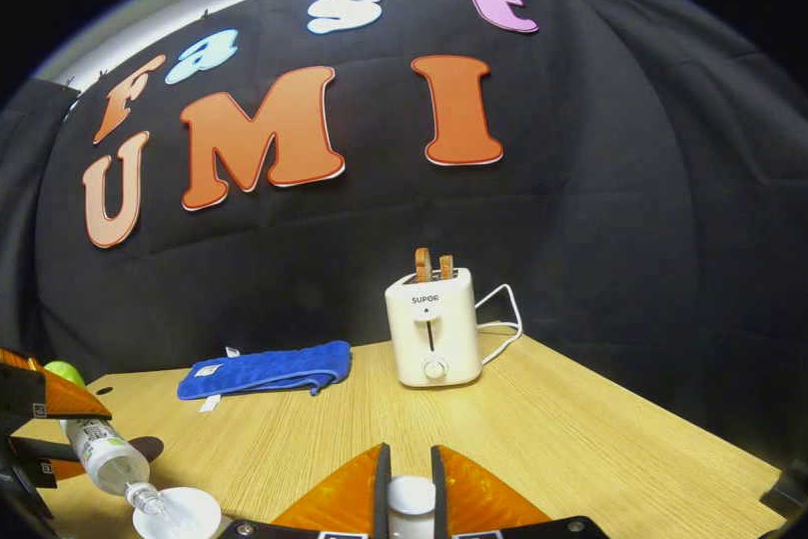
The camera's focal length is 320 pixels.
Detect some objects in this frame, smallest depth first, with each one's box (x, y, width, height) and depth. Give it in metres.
1. white toaster: [385, 260, 97, 127], 0.427 m
2. orange letter: [181, 66, 164, 145], 0.527 m
3. blue cloth: [177, 341, 174, 59], 0.535 m
4. orange letter: [411, 55, 92, 110], 0.569 m

